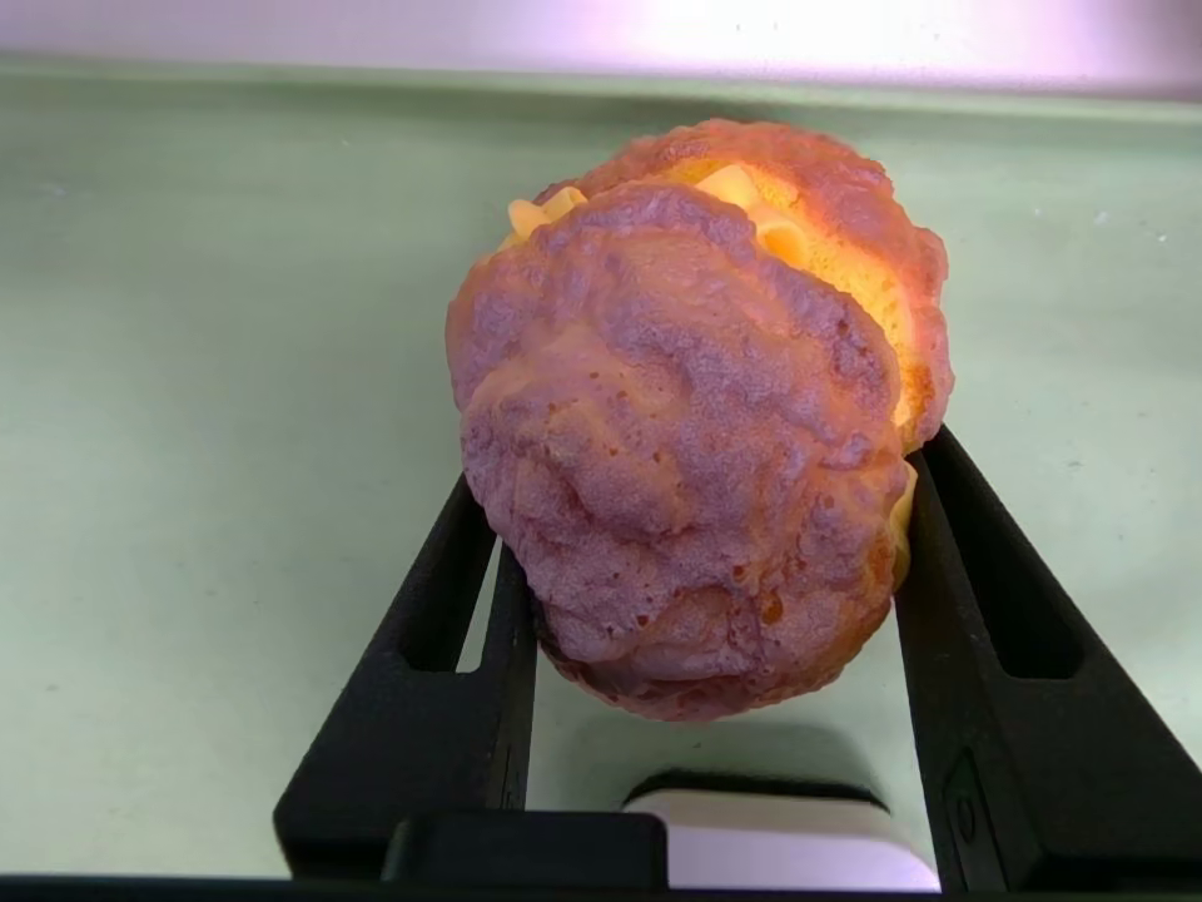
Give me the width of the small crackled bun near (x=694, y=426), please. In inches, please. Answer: The small crackled bun near (x=694, y=426) has a width of 2.6 inches.
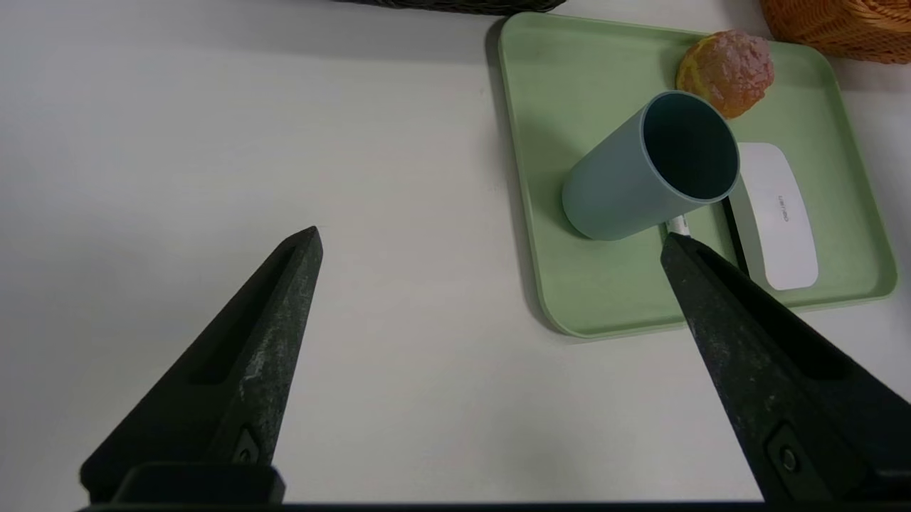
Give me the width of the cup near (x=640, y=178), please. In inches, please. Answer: The cup near (x=640, y=178) has a width of 2.6 inches.
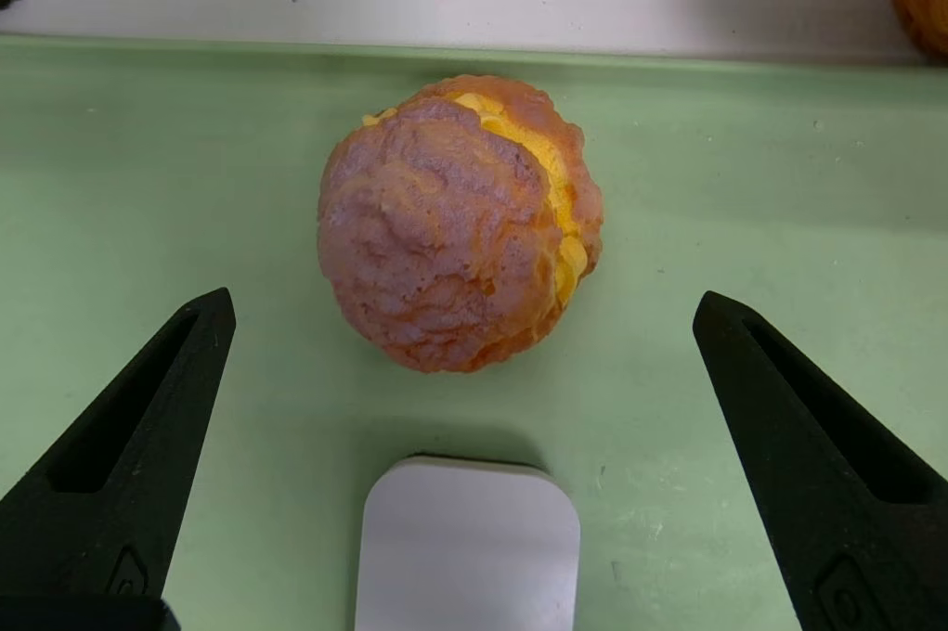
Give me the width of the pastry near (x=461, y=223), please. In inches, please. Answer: The pastry near (x=461, y=223) has a width of 2.8 inches.
